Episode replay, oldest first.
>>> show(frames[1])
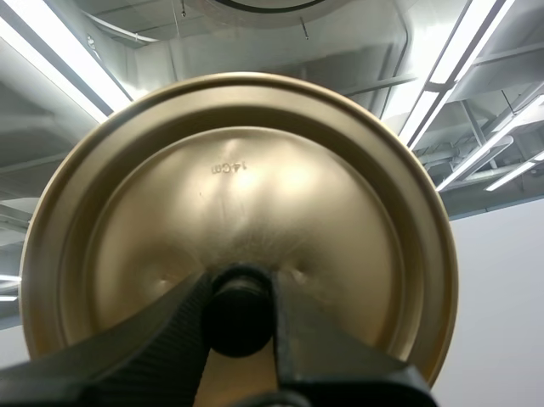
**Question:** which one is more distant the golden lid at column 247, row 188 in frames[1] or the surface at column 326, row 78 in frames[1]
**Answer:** surface at column 326, row 78 in frames[1]

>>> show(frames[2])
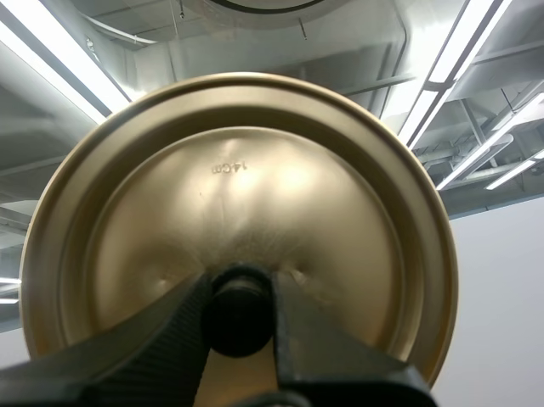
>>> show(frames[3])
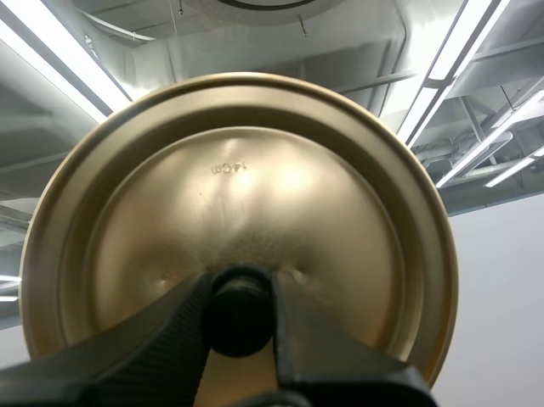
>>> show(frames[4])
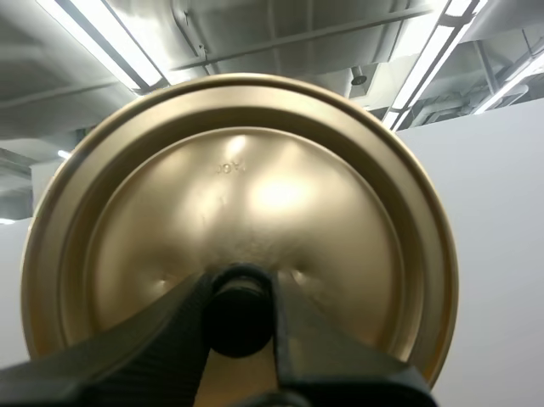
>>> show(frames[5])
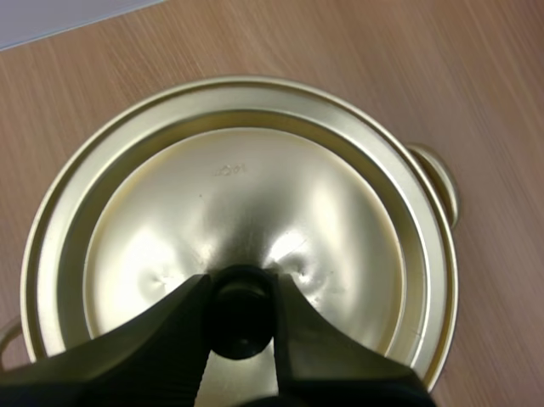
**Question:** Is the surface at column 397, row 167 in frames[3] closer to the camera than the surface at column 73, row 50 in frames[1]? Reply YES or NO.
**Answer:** YES

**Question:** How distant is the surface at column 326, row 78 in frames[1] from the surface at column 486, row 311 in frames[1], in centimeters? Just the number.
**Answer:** 176.3

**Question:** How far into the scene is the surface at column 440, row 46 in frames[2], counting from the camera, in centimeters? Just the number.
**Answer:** 175.1

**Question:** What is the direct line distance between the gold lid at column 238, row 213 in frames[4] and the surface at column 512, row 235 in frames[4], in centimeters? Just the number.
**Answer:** 39.3

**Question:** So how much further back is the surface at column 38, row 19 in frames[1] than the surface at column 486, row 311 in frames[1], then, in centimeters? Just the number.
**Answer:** 65.7

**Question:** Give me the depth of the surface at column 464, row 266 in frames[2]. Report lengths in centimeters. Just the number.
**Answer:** 43.4

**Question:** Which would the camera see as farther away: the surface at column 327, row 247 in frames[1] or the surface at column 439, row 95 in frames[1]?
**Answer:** surface at column 439, row 95 in frames[1]

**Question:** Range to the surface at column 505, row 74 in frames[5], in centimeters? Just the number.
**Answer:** 26.3

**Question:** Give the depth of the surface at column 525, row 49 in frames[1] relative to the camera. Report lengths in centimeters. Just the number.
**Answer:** 206.6

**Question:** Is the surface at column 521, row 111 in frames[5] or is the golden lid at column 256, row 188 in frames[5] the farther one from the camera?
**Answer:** surface at column 521, row 111 in frames[5]

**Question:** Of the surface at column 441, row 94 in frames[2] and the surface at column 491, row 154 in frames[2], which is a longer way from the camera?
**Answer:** surface at column 491, row 154 in frames[2]

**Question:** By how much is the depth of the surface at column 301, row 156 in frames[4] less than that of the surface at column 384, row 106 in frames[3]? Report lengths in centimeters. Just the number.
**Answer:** 218.9

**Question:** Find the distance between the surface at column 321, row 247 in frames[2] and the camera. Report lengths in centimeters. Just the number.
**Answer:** 14.3

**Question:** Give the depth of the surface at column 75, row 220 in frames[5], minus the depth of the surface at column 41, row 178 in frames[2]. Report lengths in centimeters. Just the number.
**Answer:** -202.2

